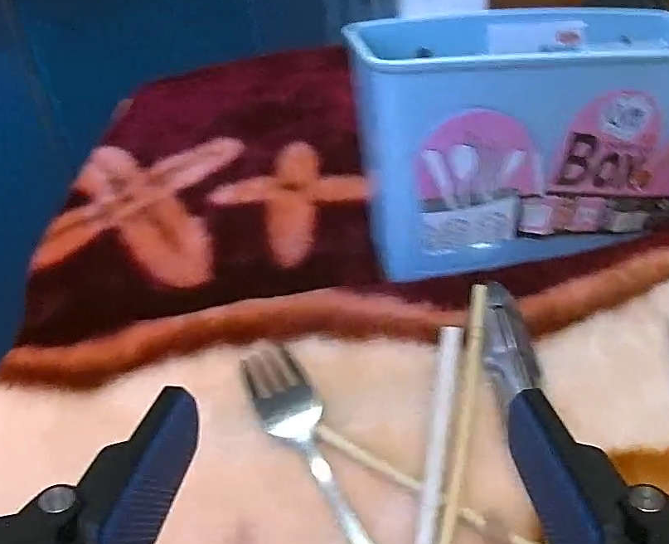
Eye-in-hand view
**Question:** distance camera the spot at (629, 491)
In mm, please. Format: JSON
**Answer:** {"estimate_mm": 71}

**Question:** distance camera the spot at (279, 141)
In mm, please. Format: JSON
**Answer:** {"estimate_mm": 346}

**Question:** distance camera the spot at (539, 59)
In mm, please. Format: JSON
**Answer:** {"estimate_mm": 169}

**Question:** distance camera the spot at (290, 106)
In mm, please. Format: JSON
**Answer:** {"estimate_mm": 384}

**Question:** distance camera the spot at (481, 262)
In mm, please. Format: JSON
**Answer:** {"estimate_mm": 238}

